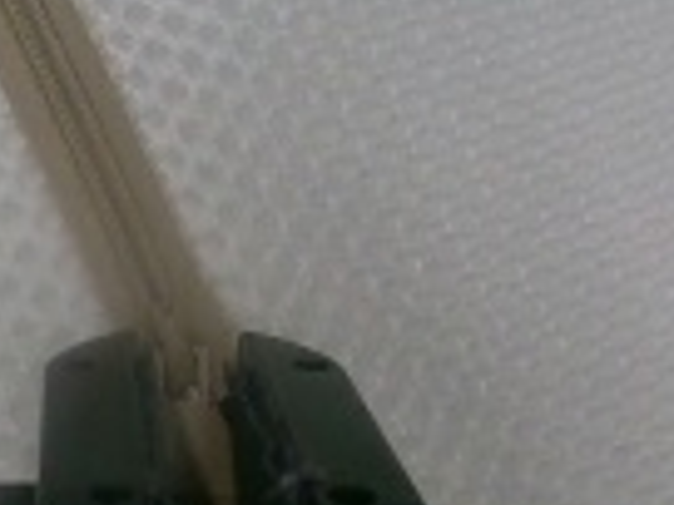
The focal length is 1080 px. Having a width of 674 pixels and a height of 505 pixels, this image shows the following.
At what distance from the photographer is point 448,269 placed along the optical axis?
159mm

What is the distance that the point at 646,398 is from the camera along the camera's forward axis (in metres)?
0.164

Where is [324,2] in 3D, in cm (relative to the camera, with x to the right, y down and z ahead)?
(-0.3, -3.5, 16.3)

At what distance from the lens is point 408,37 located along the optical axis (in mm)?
167

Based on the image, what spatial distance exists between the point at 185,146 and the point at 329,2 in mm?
32

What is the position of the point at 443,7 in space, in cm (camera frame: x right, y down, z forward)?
(1.4, -3.5, 17.0)

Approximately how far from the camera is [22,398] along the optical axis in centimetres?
11.0

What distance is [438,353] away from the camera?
0.155 meters

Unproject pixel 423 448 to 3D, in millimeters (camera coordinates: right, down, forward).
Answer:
(11, 25, 144)

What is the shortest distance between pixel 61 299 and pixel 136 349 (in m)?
0.017

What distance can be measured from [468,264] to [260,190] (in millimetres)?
32

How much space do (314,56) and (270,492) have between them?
0.300ft

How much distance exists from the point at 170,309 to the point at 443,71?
70 mm

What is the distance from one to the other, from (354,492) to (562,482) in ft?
0.277

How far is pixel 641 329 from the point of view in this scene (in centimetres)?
16.7

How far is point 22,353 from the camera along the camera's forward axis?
0.111 m

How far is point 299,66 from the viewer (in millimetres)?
159

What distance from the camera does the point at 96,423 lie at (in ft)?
0.279
